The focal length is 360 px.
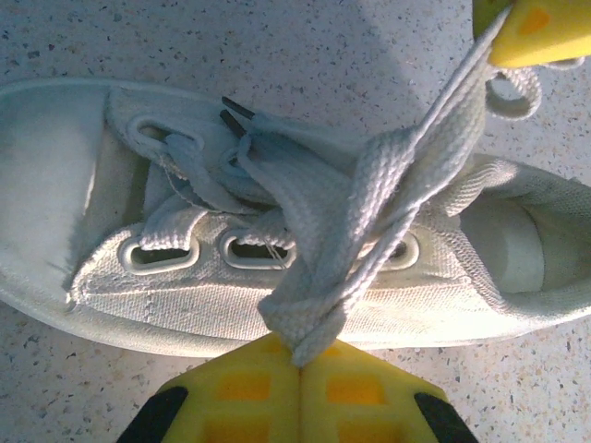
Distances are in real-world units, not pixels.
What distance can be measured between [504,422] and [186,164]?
20.5 cm

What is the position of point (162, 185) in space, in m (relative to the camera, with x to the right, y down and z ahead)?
(-0.040, -0.011, 0.107)

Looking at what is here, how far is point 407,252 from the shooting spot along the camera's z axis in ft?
0.301

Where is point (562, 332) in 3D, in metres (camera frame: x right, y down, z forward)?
(0.156, 0.065, 0.208)

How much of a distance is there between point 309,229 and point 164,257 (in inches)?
2.09

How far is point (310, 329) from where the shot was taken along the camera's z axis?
0.073 m

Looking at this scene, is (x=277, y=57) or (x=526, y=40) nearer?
(x=526, y=40)

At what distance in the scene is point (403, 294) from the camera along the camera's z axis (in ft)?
0.310

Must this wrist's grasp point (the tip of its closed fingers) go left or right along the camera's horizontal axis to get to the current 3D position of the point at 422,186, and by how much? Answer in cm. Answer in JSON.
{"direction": "right", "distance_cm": 2.5}

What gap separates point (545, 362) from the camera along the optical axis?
0.201 m

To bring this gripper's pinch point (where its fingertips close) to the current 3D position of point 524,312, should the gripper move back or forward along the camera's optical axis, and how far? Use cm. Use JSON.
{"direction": "forward", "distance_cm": 1.8}

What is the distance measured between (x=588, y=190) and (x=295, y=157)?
10.6 cm

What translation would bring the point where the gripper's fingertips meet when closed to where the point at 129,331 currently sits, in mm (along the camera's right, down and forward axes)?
(-52, 0, 17)

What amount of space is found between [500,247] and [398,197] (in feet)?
0.407

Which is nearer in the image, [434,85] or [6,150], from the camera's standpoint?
[6,150]

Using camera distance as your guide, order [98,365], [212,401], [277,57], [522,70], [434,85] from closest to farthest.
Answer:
[212,401] → [522,70] → [98,365] → [277,57] → [434,85]

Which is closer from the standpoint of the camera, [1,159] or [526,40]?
[526,40]

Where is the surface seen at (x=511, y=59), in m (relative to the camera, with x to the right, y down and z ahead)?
(0.048, -0.036, 0.079)

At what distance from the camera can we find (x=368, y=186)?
73mm

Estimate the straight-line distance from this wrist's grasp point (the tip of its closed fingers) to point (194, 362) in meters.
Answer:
0.078

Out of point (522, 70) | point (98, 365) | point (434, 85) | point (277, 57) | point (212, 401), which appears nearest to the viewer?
point (212, 401)

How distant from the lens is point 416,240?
0.300 ft

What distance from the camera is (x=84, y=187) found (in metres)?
0.106

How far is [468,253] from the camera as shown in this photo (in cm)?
9.3

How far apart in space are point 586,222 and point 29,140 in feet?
0.619

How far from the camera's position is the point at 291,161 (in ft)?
0.307

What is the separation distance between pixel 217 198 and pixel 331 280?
0.141 ft
